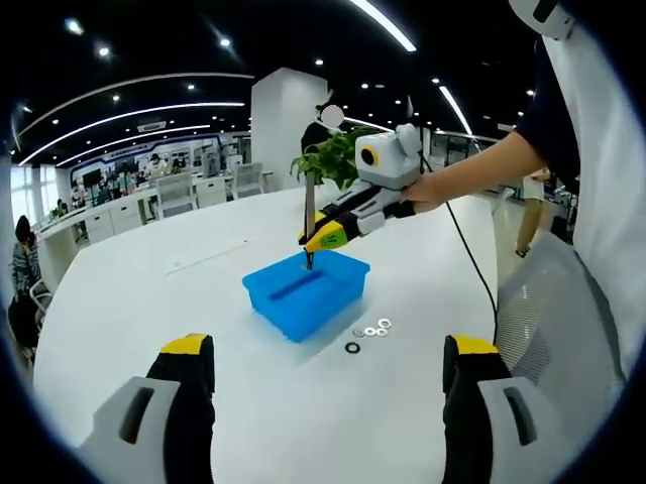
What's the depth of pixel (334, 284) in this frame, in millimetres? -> ~372 mm
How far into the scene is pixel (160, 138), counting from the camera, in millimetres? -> ~3742 mm
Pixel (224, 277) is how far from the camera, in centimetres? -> ~38.2 cm
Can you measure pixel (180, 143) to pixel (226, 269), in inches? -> ~229.8 in
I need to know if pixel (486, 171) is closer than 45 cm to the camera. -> yes
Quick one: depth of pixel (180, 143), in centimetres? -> ~413.6 cm
